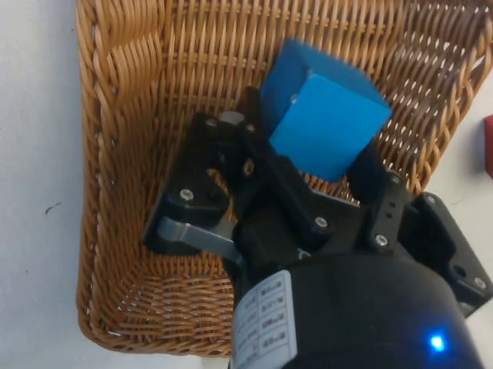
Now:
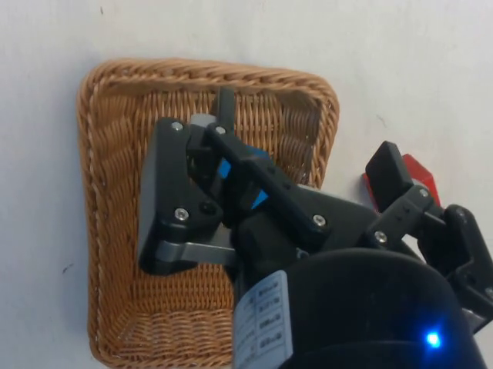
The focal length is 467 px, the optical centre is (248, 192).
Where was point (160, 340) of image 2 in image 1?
[174, 316]
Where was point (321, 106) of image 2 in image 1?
out of view
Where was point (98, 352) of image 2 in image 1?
[89, 328]
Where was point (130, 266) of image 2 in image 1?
[141, 215]
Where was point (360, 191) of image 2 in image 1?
[475, 142]
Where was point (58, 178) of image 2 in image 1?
[43, 76]
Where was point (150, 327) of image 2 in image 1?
[161, 295]
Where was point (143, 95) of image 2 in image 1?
out of view
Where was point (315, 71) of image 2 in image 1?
out of view
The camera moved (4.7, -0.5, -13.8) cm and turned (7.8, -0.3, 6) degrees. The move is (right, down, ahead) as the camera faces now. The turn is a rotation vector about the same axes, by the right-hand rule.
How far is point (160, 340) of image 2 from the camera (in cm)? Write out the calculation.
Same point in image 1: (174, 316)
Lens distortion: small
Without the rotation = (174, 316) rotated by (-7.8, 0.3, -6) degrees = (190, 394)
Parallax in y = 394 − 340 = 54 px
Pixels from centre = 394 − 192 = 202 px
Depth = (focal length × move down − pixels from centre × move ahead) / parallax = (467 × (-0.5) − 202 × (-13.8)) / 54 = (-233.5 − (-2787.6)) / 54 = 2554.1 / 54 = 47.3 cm
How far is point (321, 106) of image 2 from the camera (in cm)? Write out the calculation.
Same point in image 1: out of view, so can't triangulate
Estimated depth ≈ 35.4 cm
